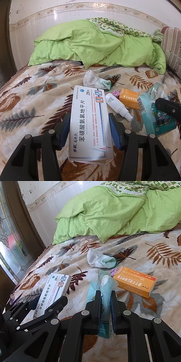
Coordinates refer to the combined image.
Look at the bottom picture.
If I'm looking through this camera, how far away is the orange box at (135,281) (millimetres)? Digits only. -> 220
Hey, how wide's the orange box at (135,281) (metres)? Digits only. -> 0.054
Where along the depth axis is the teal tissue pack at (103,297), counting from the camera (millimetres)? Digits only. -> 114
